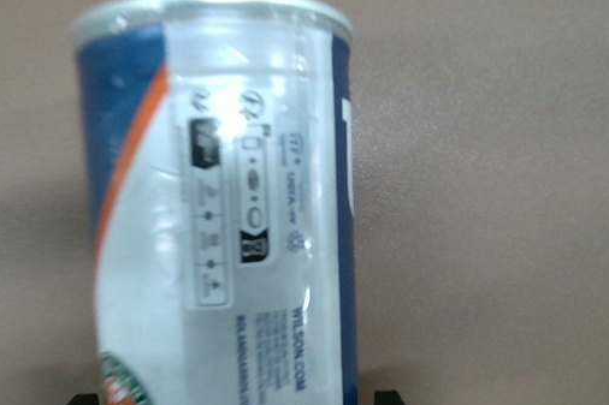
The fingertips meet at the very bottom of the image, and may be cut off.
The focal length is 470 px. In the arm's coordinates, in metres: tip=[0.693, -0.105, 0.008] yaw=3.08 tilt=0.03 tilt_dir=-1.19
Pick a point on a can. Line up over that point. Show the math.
Can: at (216, 106)
Where the gripper would land: (238, 400)
Gap right in the picture ≈ 0.000 m
Gap up in the picture ≈ 0.091 m
Picture right, in the arm's axes = (cos(yaw), sin(yaw)) = (cos(3.08), sin(3.08)) = (-0.998, 0.062)
Picture up, in the arm's axes = (-sin(yaw), cos(yaw)) = (-0.062, -0.998)
Move = gap right × picture right + gap up × picture up = 0.000 × (-0.998, 0.062) + 0.091 × (-0.062, -0.998) = (-0.006, -0.091) m
New position = tip + move = (0.693, -0.105) + (-0.006, -0.091) = (0.687, -0.196) m
Distance to move = √((-0.006)² + (-0.091)²) = 0.091 m
Lined up already (within 0.02 m)? 0.091 ≥ 0.02, so no
